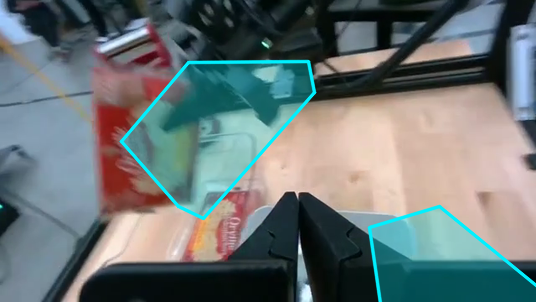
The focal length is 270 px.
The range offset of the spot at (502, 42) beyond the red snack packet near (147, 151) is 174 millimetres.
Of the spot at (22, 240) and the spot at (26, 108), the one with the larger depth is the spot at (26, 108).
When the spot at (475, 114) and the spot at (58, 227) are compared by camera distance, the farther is the spot at (58, 227).
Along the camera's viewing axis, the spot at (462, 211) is 368 millimetres out.
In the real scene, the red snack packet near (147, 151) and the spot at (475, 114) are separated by 529 millimetres, point to point.
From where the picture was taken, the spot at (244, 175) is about 525 millimetres away.
